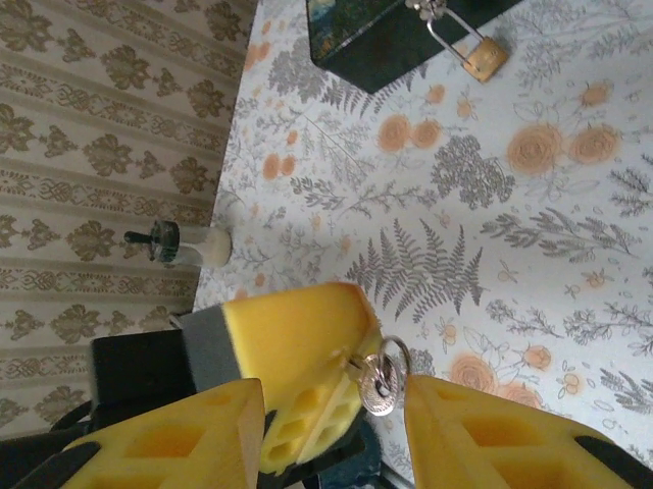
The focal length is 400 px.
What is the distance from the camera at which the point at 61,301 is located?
2.067ft

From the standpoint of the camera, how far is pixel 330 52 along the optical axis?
37.9 cm

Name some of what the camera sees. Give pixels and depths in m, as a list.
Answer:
- painted tin (378, 41): 0.366 m
- floral table (571, 255): 0.289 m

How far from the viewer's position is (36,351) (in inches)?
24.38

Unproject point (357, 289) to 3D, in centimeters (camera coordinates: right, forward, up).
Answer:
(0.8, 11.4, -1.3)

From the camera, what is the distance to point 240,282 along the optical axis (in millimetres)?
598

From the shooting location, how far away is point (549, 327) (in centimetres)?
29.4

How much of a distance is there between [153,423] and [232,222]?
583 millimetres

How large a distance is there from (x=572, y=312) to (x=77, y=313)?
27.40 inches

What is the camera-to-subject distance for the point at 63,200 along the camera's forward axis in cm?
60.6

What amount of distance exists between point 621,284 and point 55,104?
71.3 cm

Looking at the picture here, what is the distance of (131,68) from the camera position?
2.071 feet

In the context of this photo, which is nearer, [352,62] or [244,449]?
[244,449]

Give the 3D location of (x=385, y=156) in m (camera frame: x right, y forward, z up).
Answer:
(0.060, 0.427, 0.094)

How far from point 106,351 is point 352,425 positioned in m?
0.091

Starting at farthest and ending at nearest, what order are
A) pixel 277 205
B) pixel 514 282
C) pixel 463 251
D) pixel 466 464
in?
pixel 277 205 → pixel 463 251 → pixel 514 282 → pixel 466 464

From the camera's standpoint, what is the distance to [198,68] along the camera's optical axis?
2.302 feet

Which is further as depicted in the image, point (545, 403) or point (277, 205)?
point (277, 205)
